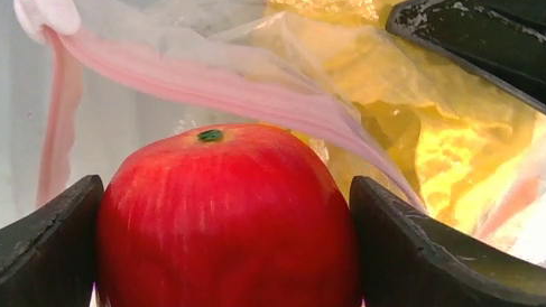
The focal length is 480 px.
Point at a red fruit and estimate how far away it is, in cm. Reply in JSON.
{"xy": [230, 273], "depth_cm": 10.4}
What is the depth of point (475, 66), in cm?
18.4
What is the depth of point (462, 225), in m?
0.175
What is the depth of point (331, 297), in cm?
11.2
